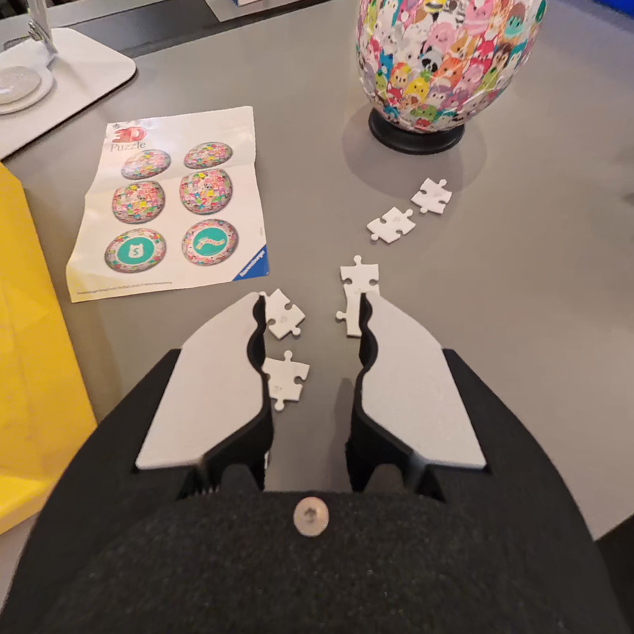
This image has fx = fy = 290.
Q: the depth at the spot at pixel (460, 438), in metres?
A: approximately 0.066 metres
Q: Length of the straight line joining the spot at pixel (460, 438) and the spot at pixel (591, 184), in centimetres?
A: approximately 30.4 centimetres
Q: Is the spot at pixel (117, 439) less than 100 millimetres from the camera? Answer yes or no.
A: yes
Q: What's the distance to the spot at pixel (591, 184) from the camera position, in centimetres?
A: approximately 24.5 centimetres
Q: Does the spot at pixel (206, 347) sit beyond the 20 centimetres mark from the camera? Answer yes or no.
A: no
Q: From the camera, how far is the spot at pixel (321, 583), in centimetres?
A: approximately 4.2 centimetres
